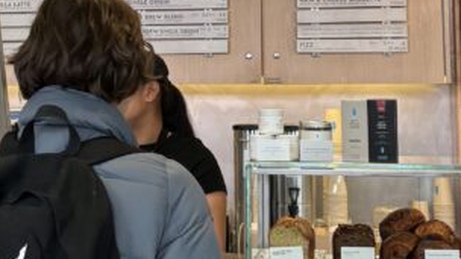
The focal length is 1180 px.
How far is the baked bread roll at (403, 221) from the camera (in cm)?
235.7
